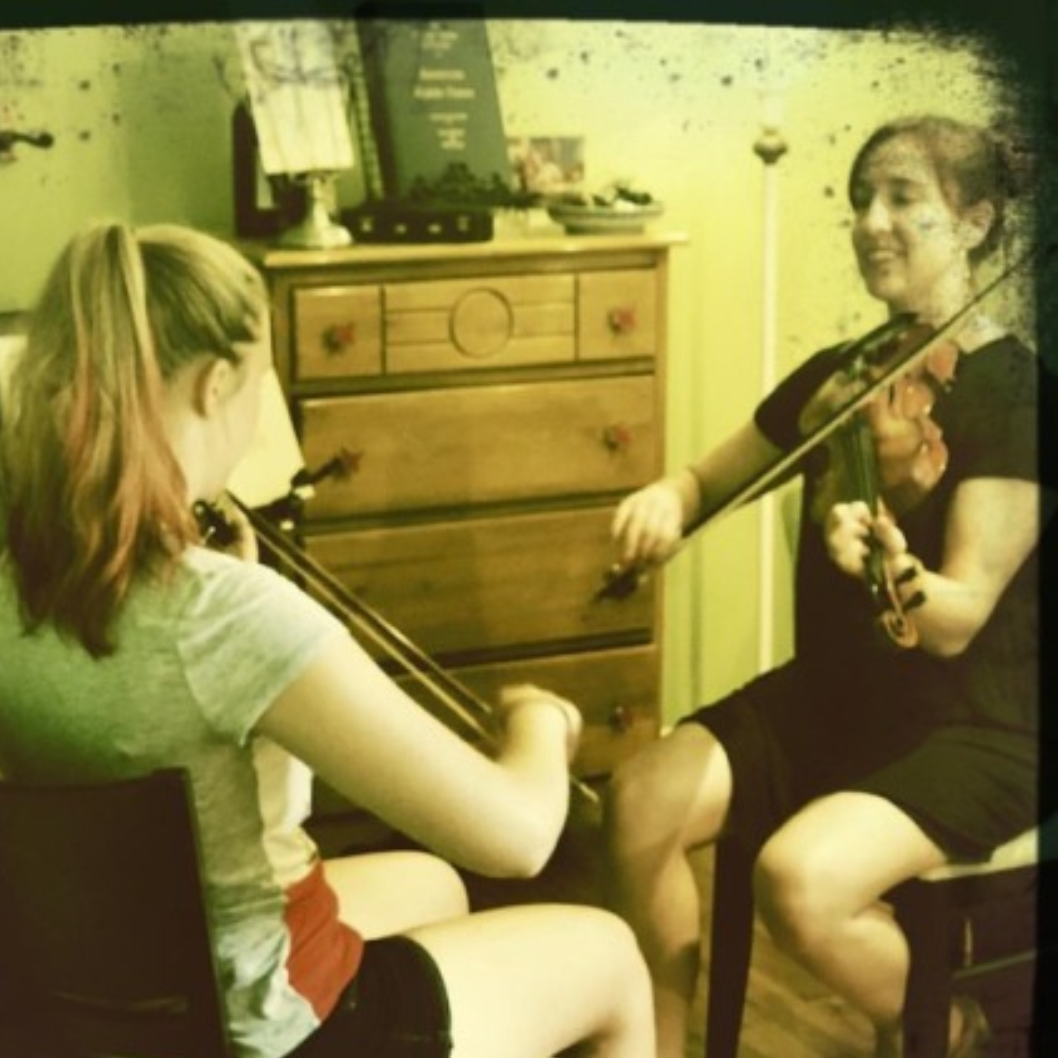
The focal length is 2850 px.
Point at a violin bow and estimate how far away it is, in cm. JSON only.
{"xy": [836, 422], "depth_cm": 323.3}
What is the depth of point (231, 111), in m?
3.134
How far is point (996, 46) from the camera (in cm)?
321.9
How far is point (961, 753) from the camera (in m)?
3.300
